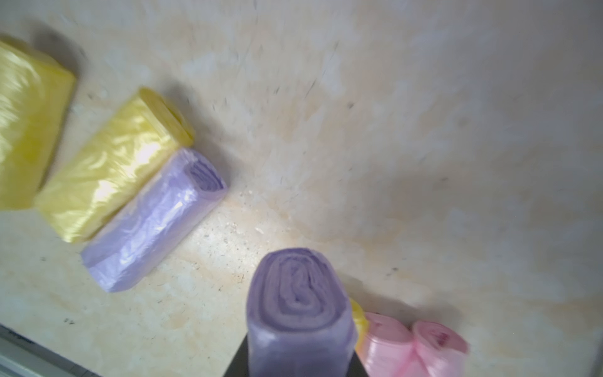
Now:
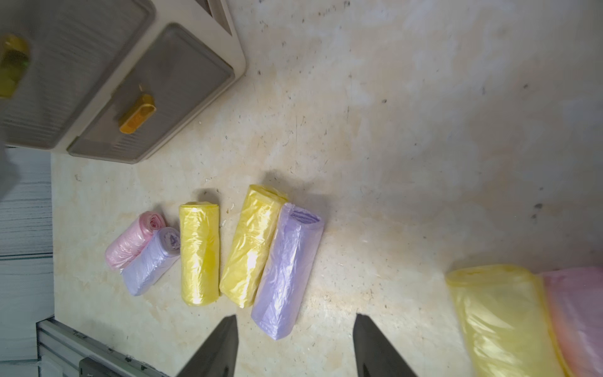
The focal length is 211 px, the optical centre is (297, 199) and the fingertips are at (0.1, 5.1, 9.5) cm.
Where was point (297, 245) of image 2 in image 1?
[179, 208]
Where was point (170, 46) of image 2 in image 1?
out of view
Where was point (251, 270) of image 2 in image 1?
[99, 203]
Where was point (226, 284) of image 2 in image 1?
[49, 202]
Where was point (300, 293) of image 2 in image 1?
[163, 254]
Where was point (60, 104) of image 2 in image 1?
out of view
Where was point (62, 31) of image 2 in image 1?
out of view
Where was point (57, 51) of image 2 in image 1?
out of view
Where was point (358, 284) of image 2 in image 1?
[233, 266]
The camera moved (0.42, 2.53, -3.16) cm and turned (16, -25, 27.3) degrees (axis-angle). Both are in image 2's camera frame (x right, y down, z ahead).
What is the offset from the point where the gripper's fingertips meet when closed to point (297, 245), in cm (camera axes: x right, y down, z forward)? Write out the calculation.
Match in image 1: (179, 208)
Lens distortion: small
Corrected for the turn = (179, 208) rotated by (-16, 25, -27.3) degrees = (304, 294)
Disparity in y = 294 - 245 = 49 px
Pixels from centre = 294 - 199 = 95 px
Depth = (focal length * move down - pixels from centre * move ahead) / disparity = (211 * 2.53 - 95 * (-3.16)) / 49 = (533.83 - (-300.2)) / 49 = 834.03 / 49 = 17.0 cm
Right of the camera ~ 0.0 cm
Down from the camera ~ 3.4 cm
From the fingertips = (right, down, depth) - fingertips = (0.0, 3.4, 17.0) - (0.1, 5.1, 9.5) = (-0.1, -1.7, 7.5) cm
Would the fingertips close on that exact spot? no
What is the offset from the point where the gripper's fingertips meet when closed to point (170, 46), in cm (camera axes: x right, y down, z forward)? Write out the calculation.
Match in image 1: out of view, so can't triangulate
Depth ~ 15.7 cm
Right of the camera ~ -9.4 cm
Down from the camera ~ -10.6 cm
From the fingertips = (right, down, depth) - fingertips = (-9.4, -10.6, 15.7) - (0.1, 5.1, 9.5) = (-9.5, -15.7, 6.2) cm
Would the fingertips close on that exact spot? no
